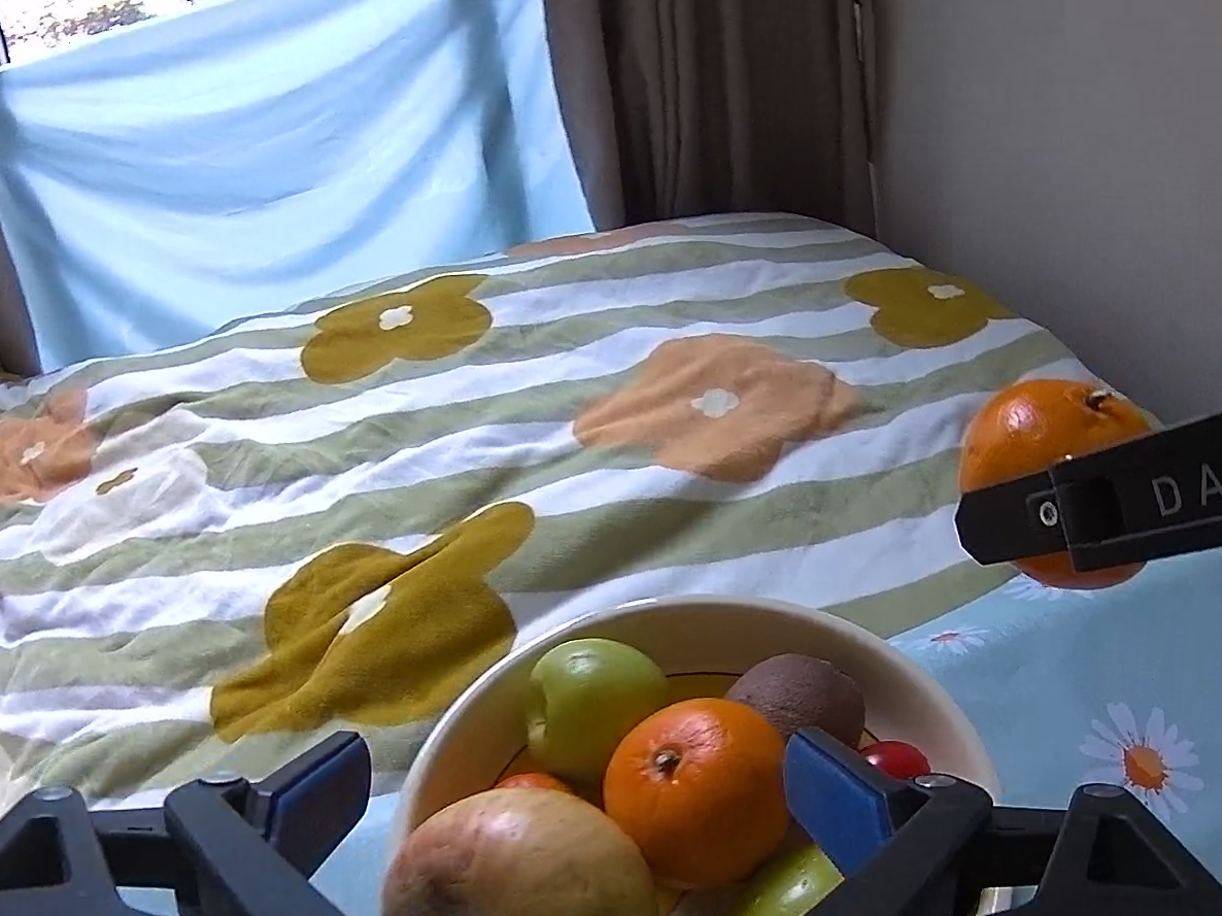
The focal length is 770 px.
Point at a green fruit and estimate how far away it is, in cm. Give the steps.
Position in the image: (590, 692)
Edge pixels: (535, 760), (631, 647)
Size in pixels = sqrt((631 - 535)^2 + (760 - 647)^2) = 148 px
Actual size: about 5.0 cm
Depth = focal length * actual size / size in pixels = 770 * 5.0 / 148 = 26.0 cm
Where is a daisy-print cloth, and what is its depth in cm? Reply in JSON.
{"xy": [1215, 683], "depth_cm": 25.7}
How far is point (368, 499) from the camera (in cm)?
73.8
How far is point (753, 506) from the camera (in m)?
0.652
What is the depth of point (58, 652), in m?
0.640
